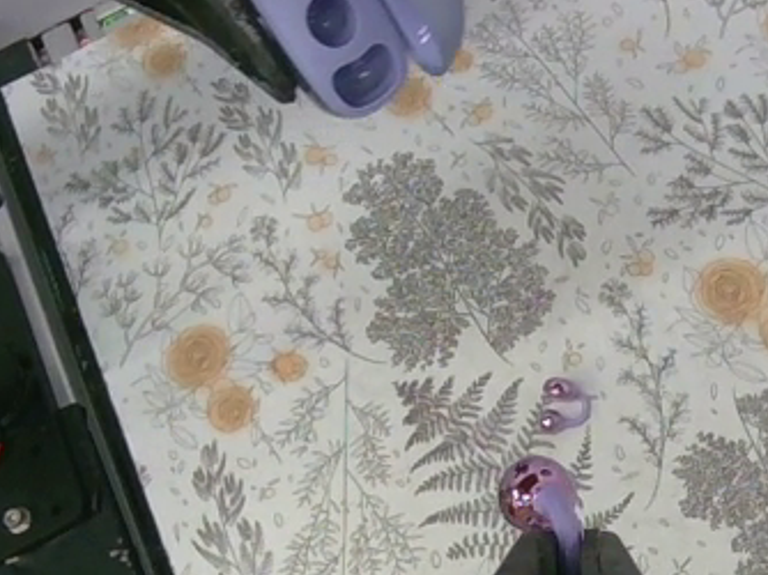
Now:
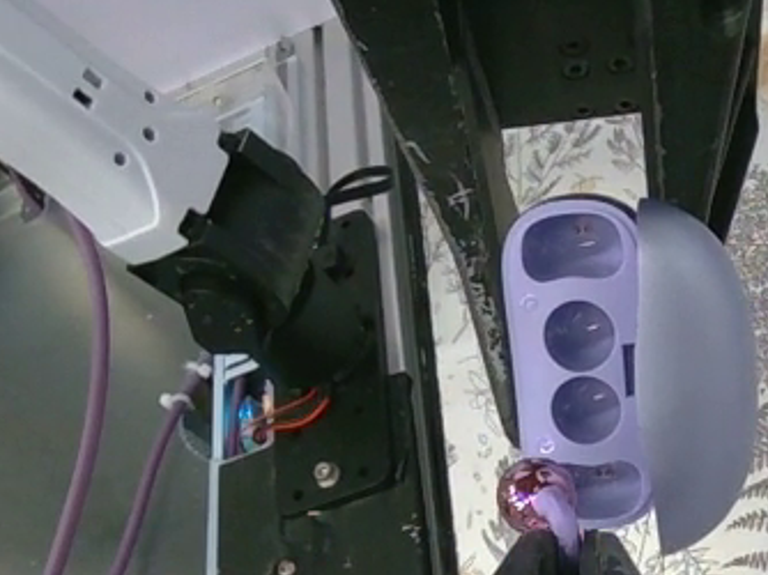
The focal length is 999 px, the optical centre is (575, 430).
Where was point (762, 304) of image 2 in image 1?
[408, 289]
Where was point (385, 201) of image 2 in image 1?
[9, 228]
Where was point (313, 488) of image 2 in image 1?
[6, 536]
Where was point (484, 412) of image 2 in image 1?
[168, 429]
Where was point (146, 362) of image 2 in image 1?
out of view
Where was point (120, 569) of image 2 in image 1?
out of view
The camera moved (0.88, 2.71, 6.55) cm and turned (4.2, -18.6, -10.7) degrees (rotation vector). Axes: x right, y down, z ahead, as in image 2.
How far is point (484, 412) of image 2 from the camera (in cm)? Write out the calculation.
In image 1: (168, 429)
Lens distortion: small
Without the rotation = (168, 429) rotated by (-4.2, 18.6, 10.7) degrees = (511, 459)
Shift in y = 459 − 412 = 47 px
Pixels from centre = 459 − 430 = 29 px
Depth = (focal length × move down − pixels from centre × move ahead) / shift = (999 × 2.71 − 29 × 6.55) / 47 = (2707.29 − 189.95) / 47 = 2517.34 / 47 = 53.6 cm
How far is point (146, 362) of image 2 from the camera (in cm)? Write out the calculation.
In image 1: out of view, so can't triangulate
Depth by eye ≈ 64.4 cm
